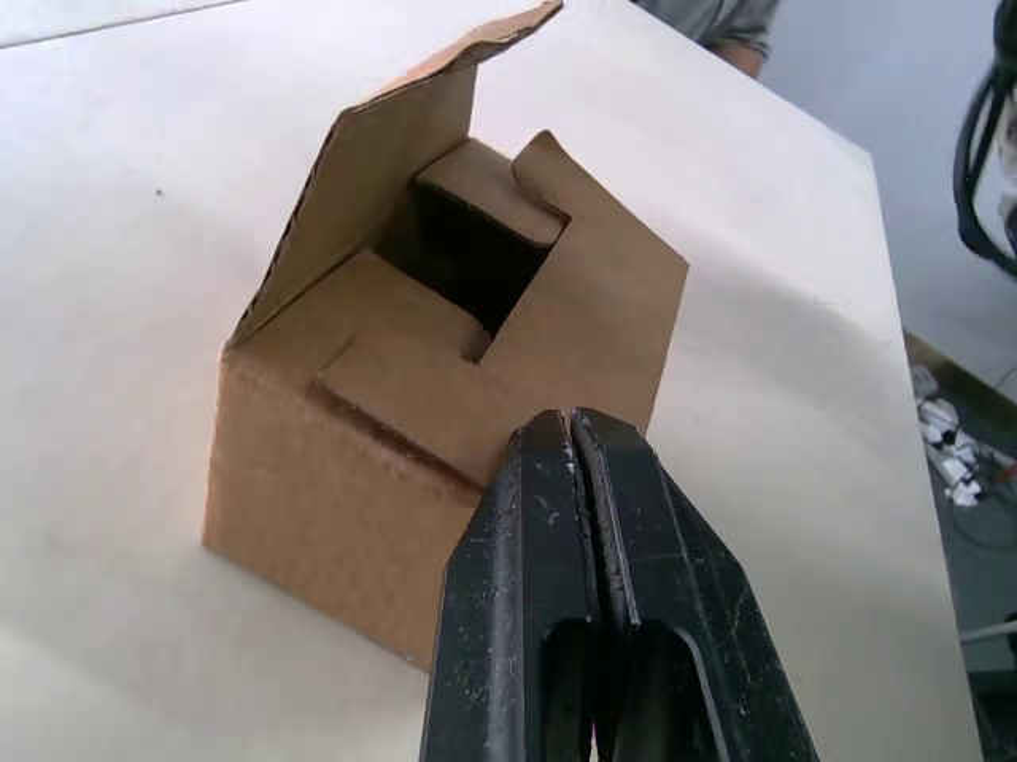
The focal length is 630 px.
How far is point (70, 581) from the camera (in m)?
0.116
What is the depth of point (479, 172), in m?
0.145
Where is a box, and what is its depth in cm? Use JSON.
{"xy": [390, 340], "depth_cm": 10.3}
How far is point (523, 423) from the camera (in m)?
0.098
